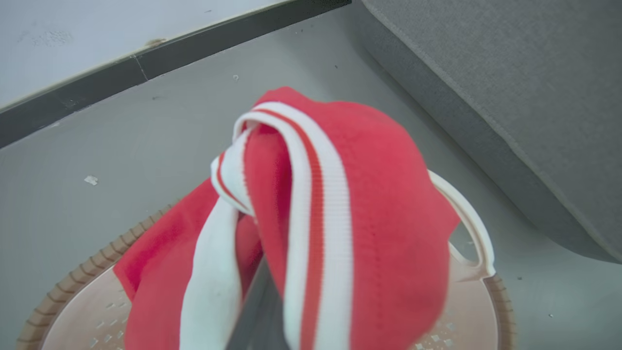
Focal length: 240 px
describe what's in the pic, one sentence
A bunched-up red and white garment is held over a light plastic basket with a brownish rim, on a grey floor beside a grey fabric-covered piece of furniture.
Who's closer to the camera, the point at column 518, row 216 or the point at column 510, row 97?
The point at column 510, row 97.
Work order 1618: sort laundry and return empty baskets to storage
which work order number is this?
It's work order 1618.
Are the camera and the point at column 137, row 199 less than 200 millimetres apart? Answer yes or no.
No.
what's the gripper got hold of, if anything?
It appears to be holding a red garment with white striped trim.
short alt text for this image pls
Red and white garment above a basket
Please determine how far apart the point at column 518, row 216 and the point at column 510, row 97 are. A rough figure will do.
Around 245 millimetres.
